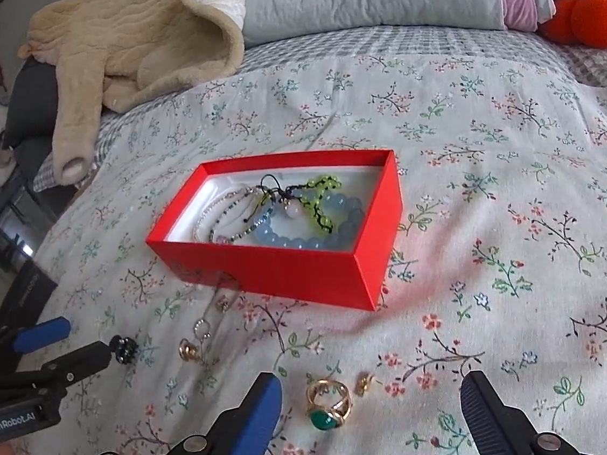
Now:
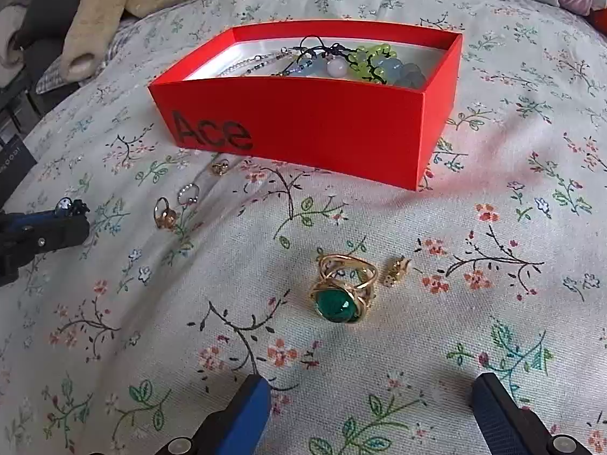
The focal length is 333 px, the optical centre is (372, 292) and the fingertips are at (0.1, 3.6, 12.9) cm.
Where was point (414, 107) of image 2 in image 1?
[351, 265]
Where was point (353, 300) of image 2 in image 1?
[332, 417]
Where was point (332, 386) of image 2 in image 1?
out of view
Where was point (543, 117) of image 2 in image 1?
[487, 194]
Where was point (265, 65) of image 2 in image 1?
[237, 205]
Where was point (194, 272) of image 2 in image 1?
[221, 401]
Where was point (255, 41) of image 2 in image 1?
[224, 175]
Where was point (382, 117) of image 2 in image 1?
[331, 273]
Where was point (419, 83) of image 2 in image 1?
[359, 223]
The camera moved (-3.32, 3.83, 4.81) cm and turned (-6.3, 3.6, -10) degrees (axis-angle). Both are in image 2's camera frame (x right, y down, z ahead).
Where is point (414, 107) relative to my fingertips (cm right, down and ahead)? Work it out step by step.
In image 1: (351, 265)
Lens distortion: too large to triangulate
Estimated depth ~ 11.7 cm
Right of the camera ~ 1.7 cm
Down from the camera ~ -7.4 cm
Offset = (right, down, depth) - fingertips = (1.7, -7.4, 11.7) - (0.1, 3.6, 12.9) = (1.6, -11.0, -1.2) cm
Between the fingers? no
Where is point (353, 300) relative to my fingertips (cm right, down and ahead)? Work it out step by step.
In image 1: (332, 417)
Lens distortion: too large to triangulate
Estimated depth ~ 11.8 cm
Right of the camera = (x - centre x) * depth / focal length = (353 - 372) * 11.8 / 333 = -0.7 cm
Down from the camera = (y - centre y) * depth / focal length = (300 - 292) * 11.8 / 333 = 0.3 cm
Offset = (right, down, depth) - fingertips = (-0.7, 0.3, 11.8) - (0.1, 3.6, 12.9) = (-0.8, -3.3, -1.1) cm
Between the fingers? no
